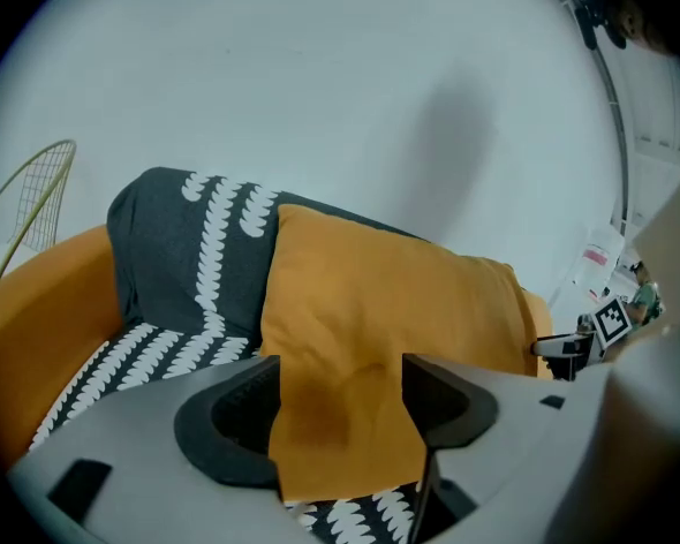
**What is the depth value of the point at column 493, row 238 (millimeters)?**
around 435 mm

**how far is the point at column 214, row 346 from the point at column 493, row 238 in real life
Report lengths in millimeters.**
around 788 mm

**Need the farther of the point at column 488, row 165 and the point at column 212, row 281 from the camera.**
the point at column 488, row 165

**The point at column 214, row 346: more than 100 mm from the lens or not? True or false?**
true

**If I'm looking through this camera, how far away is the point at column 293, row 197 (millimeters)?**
around 301 mm

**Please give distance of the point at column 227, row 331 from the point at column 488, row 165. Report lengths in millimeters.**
around 740 mm

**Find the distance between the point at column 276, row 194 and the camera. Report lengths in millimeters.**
around 292 mm

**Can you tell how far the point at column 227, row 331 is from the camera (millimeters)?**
around 317 mm

